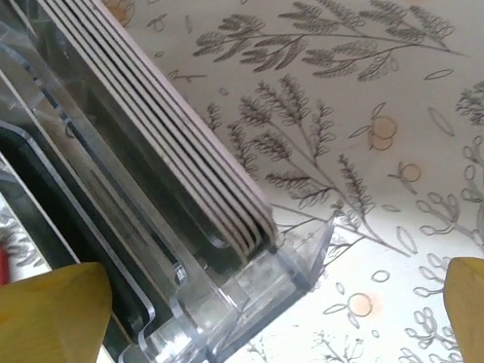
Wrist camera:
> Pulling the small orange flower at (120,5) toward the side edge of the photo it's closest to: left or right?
Left
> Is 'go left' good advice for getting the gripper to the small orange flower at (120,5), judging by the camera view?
Yes
